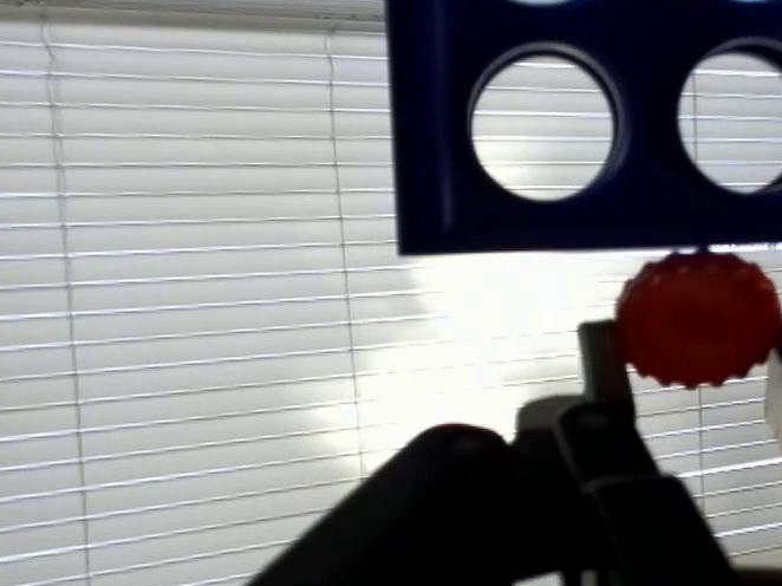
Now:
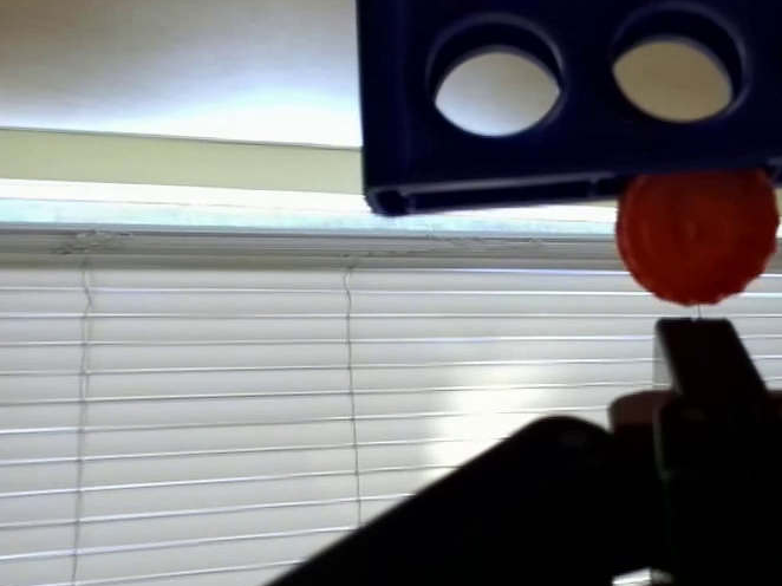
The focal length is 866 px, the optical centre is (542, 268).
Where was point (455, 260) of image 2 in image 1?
hidden
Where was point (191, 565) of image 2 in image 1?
[184, 327]
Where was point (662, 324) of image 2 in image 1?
moved
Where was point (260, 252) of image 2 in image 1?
[232, 9]
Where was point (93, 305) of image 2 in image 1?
[57, 63]
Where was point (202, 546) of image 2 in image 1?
[193, 310]
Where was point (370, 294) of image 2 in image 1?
[352, 61]
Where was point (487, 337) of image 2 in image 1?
hidden
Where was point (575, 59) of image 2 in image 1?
[637, 108]
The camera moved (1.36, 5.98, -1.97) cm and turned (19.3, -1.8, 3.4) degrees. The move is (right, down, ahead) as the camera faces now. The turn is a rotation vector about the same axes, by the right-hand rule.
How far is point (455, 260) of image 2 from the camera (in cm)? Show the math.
Match in image 1: hidden, so can't triangulate
Depth by eye: about 76.9 cm
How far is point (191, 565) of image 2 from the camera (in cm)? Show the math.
Match in image 1: (184, 327)
Lens distortion: small
Corrected for the turn = (184, 327) rotated by (-19.3, 1.8, -3.4) degrees = (199, 659)
Disparity in y = 659 - 565 = 94 px
Pixels from centre = 659 - 268 = 391 px
Depth = (focal length * move down - pixels from centre * move ahead) / disparity = (866 * 5.98 - 391 * (-1.97)) / 94 = (5178.68 - (-770.27)) / 94 = 5948.95 / 94 = 63.3 cm
